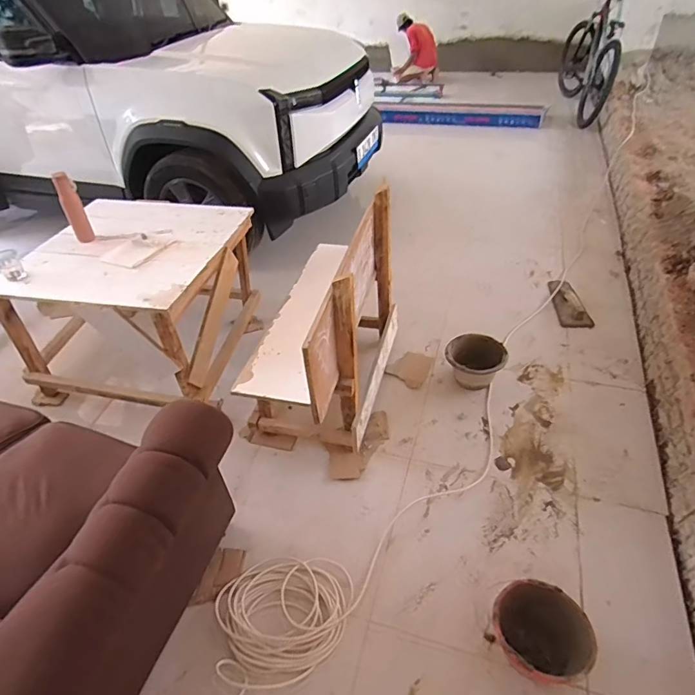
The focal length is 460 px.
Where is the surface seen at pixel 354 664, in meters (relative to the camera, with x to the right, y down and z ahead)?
(0.021, 0.908, 1.331)

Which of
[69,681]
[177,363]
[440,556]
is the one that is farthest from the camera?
[177,363]

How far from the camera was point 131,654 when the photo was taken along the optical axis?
1227 millimetres

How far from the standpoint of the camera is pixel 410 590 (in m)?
1.49

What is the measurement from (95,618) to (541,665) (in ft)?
3.62

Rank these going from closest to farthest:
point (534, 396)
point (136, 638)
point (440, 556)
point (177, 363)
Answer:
point (136, 638) < point (440, 556) < point (177, 363) < point (534, 396)

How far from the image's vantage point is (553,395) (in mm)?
2041

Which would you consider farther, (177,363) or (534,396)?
(534,396)

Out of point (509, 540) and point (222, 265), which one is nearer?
point (509, 540)

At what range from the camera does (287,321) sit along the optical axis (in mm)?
1832

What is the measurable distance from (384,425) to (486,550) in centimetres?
63.1

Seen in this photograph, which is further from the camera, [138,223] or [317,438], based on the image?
[138,223]

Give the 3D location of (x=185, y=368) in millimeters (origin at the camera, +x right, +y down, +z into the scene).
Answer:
(-648, 84, 1862)

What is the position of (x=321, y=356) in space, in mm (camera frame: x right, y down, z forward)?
(-78, 28, 1390)

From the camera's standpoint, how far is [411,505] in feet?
5.54

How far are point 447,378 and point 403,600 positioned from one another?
1017 mm

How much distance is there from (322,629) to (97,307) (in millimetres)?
1324

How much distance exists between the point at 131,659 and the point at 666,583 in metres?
1.60

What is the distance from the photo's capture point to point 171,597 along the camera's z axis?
4.461 feet

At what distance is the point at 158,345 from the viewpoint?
5.728ft

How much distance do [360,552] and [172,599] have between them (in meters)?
0.60

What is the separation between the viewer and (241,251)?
7.622 ft

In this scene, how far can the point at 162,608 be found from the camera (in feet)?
4.34
